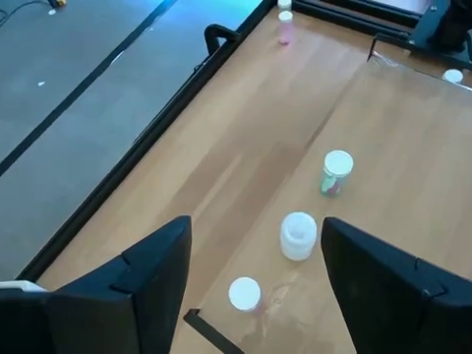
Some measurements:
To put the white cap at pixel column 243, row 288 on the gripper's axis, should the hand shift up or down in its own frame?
down
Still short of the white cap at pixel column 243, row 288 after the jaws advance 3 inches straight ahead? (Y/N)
Y
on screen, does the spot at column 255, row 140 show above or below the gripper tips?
above
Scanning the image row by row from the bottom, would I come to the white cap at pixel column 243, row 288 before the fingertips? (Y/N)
Y
